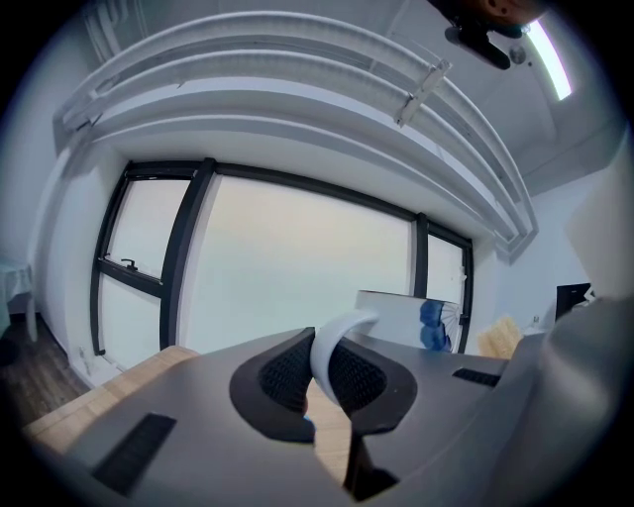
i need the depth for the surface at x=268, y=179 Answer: about 0.94 m
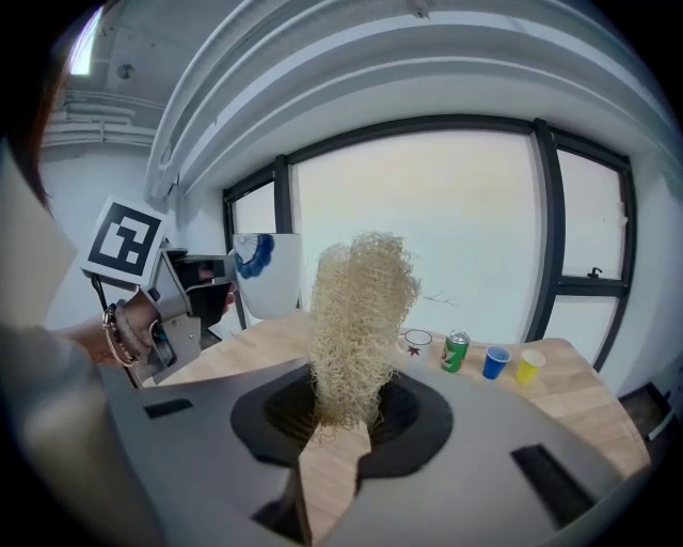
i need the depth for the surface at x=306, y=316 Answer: about 0.80 m
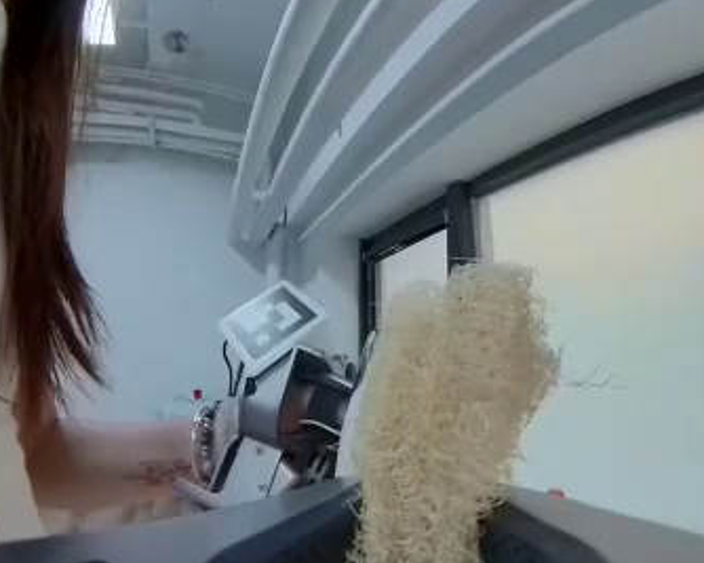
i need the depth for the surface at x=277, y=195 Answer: about 1.99 m
